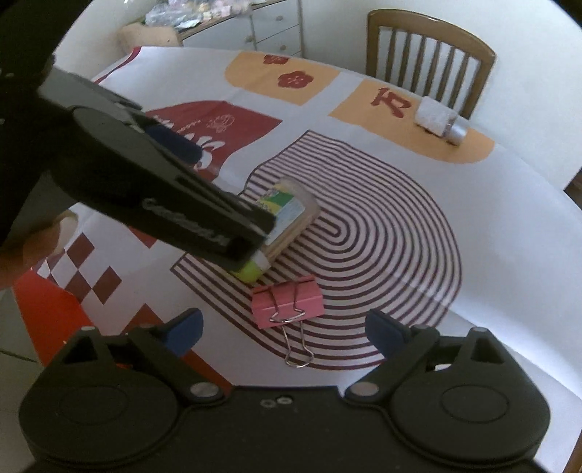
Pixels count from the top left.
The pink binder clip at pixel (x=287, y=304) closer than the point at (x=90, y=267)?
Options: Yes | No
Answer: Yes
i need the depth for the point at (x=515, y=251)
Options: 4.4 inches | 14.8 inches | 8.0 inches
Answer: 8.0 inches
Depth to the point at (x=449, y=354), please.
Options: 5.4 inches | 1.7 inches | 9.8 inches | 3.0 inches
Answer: 3.0 inches
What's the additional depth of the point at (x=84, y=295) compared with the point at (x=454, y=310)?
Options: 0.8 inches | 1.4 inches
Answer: 1.4 inches
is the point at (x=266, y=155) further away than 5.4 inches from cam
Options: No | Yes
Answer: Yes
